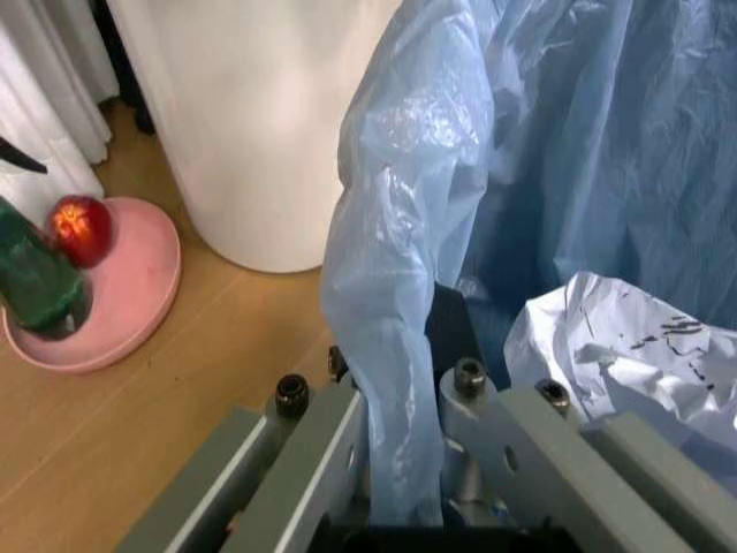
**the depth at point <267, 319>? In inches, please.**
20 inches

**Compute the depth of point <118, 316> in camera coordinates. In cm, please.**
50 centimeters

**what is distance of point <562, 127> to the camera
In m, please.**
0.18 meters

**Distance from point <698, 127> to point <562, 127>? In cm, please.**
5 centimeters

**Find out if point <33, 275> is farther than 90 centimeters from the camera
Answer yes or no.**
no

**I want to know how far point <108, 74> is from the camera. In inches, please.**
25 inches

